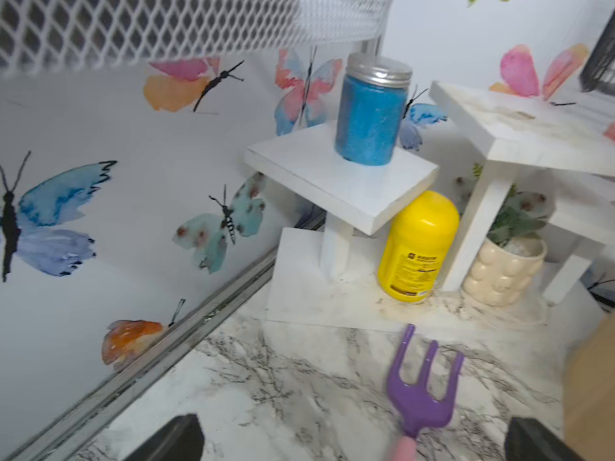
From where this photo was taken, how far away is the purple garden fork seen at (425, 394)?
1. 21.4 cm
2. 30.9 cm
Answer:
2
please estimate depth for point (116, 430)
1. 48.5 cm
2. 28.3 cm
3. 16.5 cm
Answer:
2
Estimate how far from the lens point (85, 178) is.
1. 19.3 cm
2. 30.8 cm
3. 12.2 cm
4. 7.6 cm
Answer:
2
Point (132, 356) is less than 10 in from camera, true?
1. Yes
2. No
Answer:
2
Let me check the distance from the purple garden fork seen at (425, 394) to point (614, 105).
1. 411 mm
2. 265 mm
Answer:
1
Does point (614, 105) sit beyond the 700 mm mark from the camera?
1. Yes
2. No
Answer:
2
